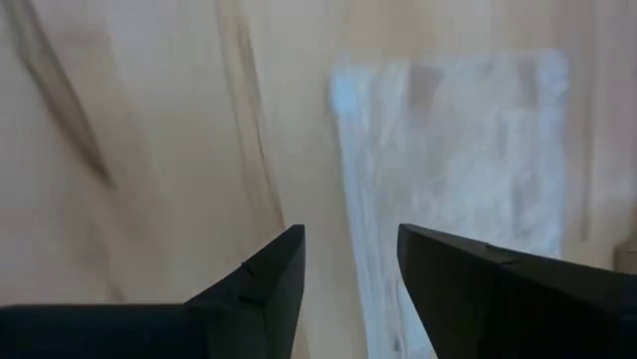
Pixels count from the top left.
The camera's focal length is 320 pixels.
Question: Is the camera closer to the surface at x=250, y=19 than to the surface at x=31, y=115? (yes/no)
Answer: No.

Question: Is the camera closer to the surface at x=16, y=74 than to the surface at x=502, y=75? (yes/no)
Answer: Yes.

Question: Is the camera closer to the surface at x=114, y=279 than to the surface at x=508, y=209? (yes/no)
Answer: Yes.

